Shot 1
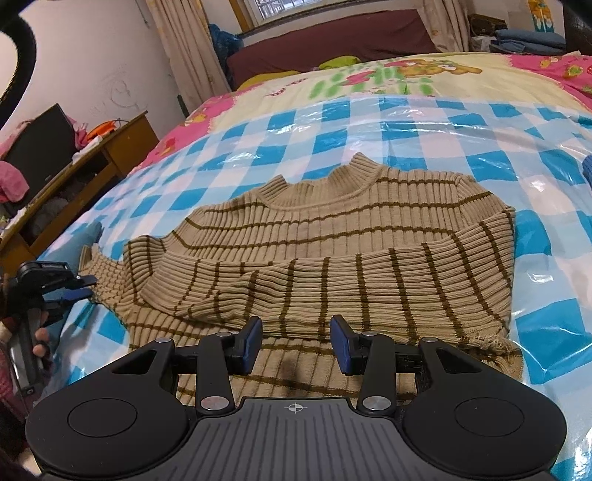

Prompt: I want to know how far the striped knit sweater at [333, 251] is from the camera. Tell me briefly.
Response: It's roughly 9.3 inches from the lens.

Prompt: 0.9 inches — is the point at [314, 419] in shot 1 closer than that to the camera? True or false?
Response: false

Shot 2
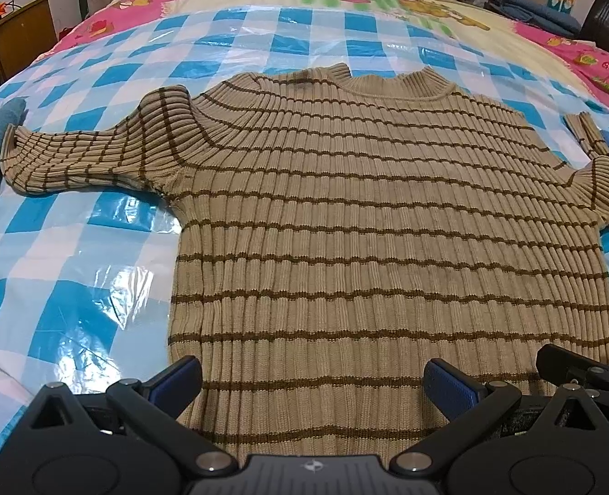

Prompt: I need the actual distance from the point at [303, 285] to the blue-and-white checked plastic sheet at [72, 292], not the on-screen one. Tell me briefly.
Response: Just about 5.9 inches.

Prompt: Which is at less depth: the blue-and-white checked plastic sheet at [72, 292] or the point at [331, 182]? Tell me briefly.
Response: Going with the blue-and-white checked plastic sheet at [72, 292].

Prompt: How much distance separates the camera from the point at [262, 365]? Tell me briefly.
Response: I'd estimate 6.5 inches.

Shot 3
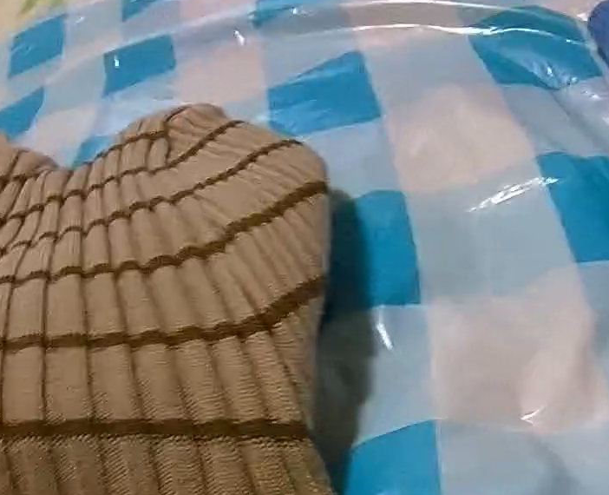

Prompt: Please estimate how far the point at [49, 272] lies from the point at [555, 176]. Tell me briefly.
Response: Around 7.0 inches.

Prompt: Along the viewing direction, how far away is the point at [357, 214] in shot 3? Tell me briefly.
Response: 9.8 inches from the camera.

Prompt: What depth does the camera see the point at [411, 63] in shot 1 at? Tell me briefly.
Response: It's 28.1 inches away.

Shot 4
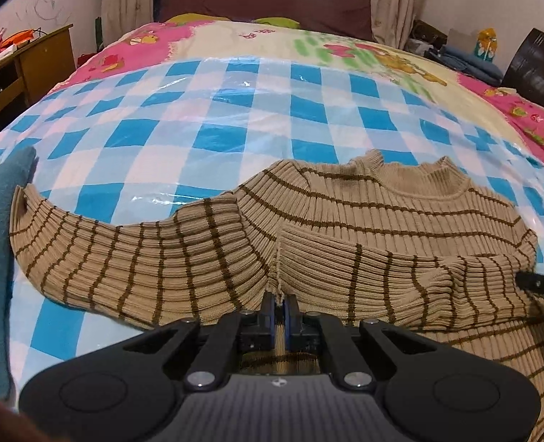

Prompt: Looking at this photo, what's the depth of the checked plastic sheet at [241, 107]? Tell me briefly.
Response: Its depth is about 13.4 inches.

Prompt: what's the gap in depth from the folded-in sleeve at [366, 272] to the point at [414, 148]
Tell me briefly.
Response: Approximately 5.7 inches.

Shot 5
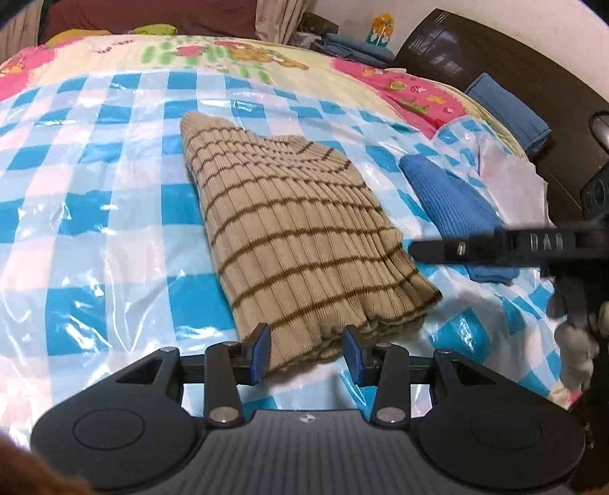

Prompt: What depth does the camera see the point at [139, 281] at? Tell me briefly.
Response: The camera is 7.7 inches from the point at [139, 281].

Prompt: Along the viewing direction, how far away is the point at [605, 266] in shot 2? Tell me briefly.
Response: Its depth is about 7.8 inches.

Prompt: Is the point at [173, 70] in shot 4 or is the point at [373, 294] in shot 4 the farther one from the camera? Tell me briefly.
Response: The point at [173, 70] in shot 4.

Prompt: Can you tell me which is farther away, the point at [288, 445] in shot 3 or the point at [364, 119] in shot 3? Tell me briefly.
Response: The point at [364, 119] in shot 3, it's more distant.

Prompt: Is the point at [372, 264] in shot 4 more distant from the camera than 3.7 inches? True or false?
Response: true

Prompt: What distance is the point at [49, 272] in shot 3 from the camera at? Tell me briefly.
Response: I'd estimate 6.9 inches.

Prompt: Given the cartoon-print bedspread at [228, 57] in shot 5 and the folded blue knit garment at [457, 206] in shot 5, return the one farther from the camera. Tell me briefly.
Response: The cartoon-print bedspread is the more distant one.

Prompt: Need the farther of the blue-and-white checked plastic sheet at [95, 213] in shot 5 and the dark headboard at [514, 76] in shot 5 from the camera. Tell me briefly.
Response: The dark headboard, it's more distant.

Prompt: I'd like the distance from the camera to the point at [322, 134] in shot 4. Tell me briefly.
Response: Close to 13.2 inches.

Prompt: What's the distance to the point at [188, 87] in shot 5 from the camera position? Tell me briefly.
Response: I'd say 15.9 inches.

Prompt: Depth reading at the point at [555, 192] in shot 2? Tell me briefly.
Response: 10.0 inches.

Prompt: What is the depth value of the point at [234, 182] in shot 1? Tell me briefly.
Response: Its depth is about 16.6 inches.

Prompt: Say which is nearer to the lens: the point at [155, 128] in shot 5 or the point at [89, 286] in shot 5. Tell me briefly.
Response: The point at [89, 286] in shot 5, I think.

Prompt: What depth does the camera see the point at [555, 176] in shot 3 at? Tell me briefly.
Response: It's about 9.1 inches away.

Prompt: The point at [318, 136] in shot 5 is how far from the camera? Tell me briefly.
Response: That's 16.9 inches.

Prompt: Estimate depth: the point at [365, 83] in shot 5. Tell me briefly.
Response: It's about 34.5 inches away.

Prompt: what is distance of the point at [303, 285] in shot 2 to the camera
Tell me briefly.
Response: Depth: 7.7 inches.

